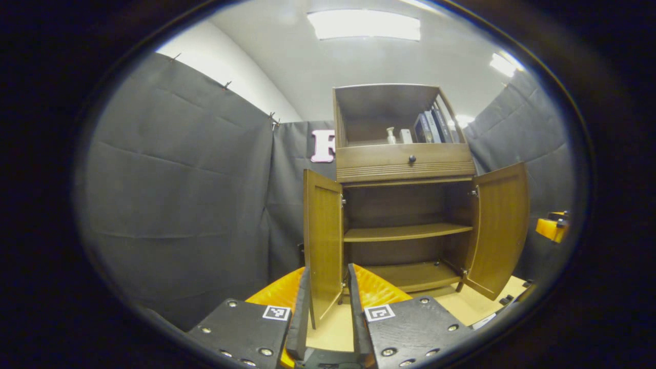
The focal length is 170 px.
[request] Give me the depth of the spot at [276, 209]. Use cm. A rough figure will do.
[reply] About 74 cm
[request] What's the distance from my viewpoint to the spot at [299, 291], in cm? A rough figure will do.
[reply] About 9 cm
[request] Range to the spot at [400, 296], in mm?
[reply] About 72 mm
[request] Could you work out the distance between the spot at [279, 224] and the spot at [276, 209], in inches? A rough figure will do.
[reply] About 3 in
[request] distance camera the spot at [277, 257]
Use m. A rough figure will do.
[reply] About 0.73 m
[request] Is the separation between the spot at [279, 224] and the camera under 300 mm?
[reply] No
